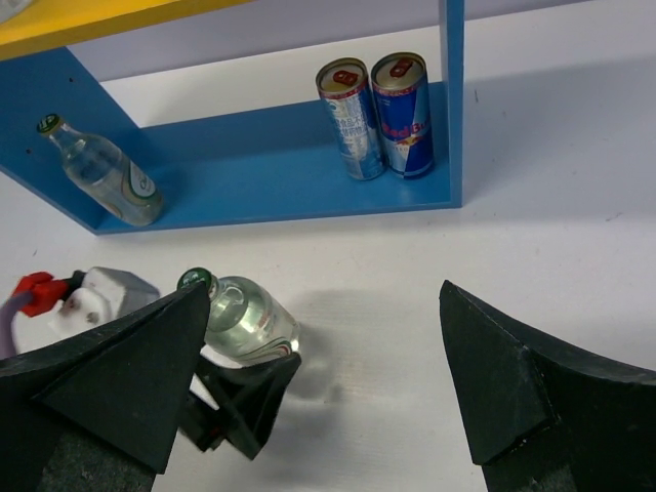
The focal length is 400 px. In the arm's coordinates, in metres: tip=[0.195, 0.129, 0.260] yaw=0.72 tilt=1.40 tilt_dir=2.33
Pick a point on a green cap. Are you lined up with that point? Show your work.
Green cap: pixel (51, 122)
Going straight down, the gripper lands at: (406, 401)
Error right in the picture ≈ -0.325 m
Error up in the picture ≈ 0.259 m
Picture right, in the arm's axes = (cos(yaw), sin(yaw)) = (cos(0.72), sin(0.72)) = (0.752, 0.659)
Picture up, in the arm's axes = (-sin(yaw), cos(yaw)) = (-0.659, 0.752)
Move = error right × picture right + error up × picture up = -0.325 × (0.752, 0.659) + 0.259 × (-0.659, 0.752) = (-0.415, -0.019) m
Goal = tip + move = (0.195, 0.129) + (-0.415, -0.019) = (-0.220, 0.110) m
Distance to move = √((-0.415)² + (-0.019)²) = 0.415 m
Lined up (within 0.02 m)? 0.415 ≥ 0.02, so no
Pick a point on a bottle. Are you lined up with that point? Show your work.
Bottle: pixel (94, 163)
Going straight down, the gripper lands at: (406, 401)
Error right in the picture ≈ -0.320 m
Error up in the picture ≈ 0.248 m
Picture right, in the arm's axes = (cos(yaw), sin(yaw)) = (cos(0.72), sin(0.72)) = (0.752, 0.659)
Picture up, in the arm's axes = (-sin(yaw), cos(yaw)) = (-0.659, 0.752)
Move = error right × picture right + error up × picture up = -0.320 × (0.752, 0.659) + 0.248 × (-0.659, 0.752) = (-0.404, -0.024) m
Goal = tip + move = (0.195, 0.129) + (-0.404, -0.024) = (-0.209, 0.105) m
Distance to move = √((-0.404)² + (-0.024)²) = 0.405 m
Lined up (within 0.02 m)? 0.405 ≥ 0.02, so no
